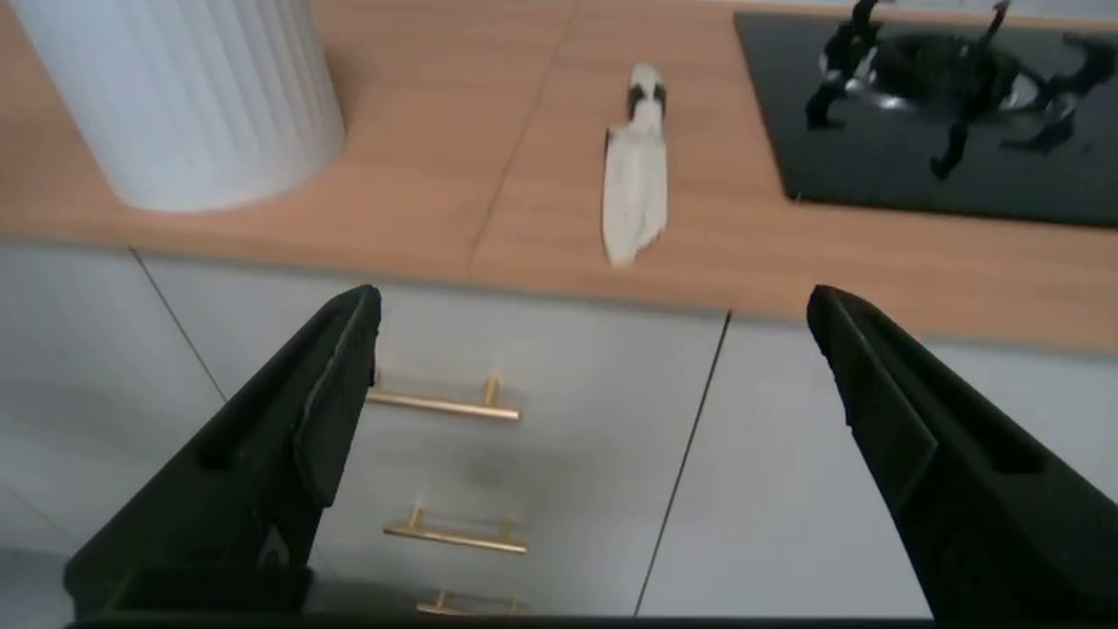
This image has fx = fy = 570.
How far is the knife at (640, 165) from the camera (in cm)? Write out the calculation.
Real size ≈ 4.2 cm
Opposite edges: (605, 165), (668, 165)
Apparent size = 668 − 605 = 63 px
Depth = focal length × real size ÷ apparent size = 570 × 4.2 ÷ 63 = 38.0 cm
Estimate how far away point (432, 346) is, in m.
0.419
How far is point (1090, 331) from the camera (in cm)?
31.0
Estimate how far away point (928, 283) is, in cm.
33.2
